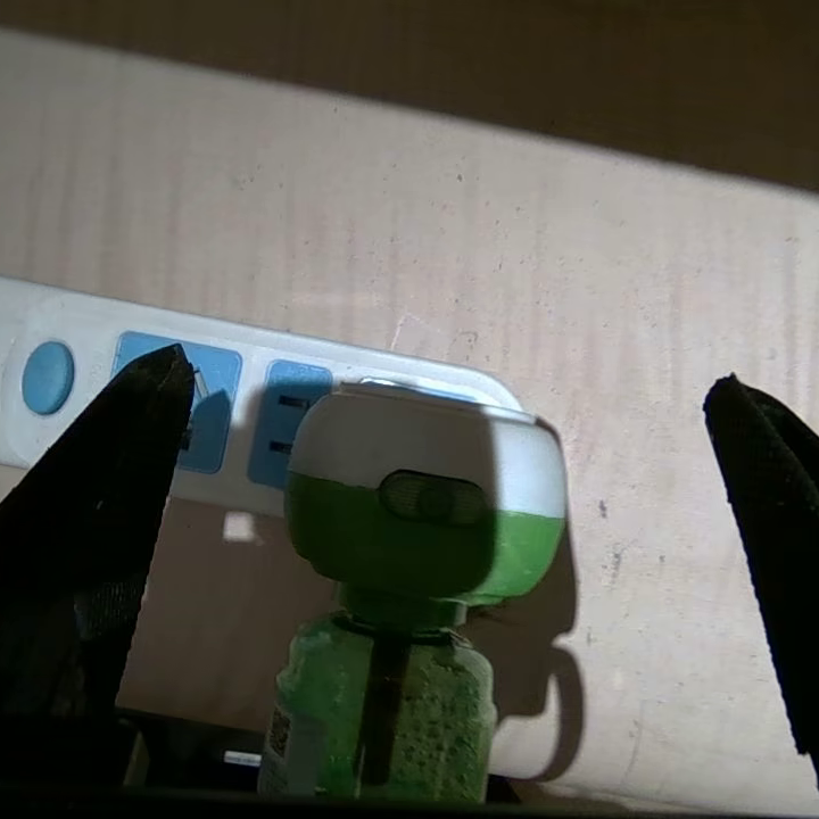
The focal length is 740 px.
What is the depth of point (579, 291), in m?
0.24
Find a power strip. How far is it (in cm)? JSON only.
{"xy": [32, 342], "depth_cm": 20.9}
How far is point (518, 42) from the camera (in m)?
0.25
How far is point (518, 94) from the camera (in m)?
0.25
